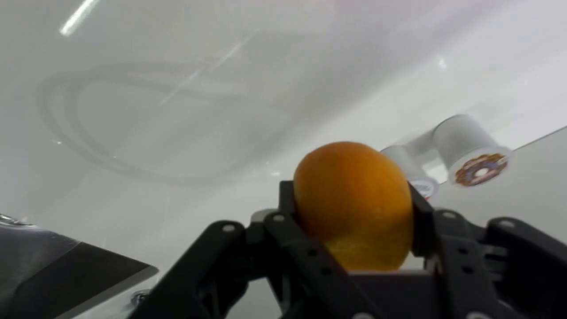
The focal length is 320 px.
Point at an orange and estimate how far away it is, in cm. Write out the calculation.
Pixel: (351, 188)
Endpoints: (296, 206), (411, 206)
Size in pixels = 411 - 296 = 115 px
Real size ≈ 4.9 cm
Depth = focal length * real size / size in pixels = 320 * 4.9 / 115 = 13.6 cm
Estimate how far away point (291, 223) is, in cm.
12.1
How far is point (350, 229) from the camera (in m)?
0.131
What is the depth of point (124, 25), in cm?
19.1
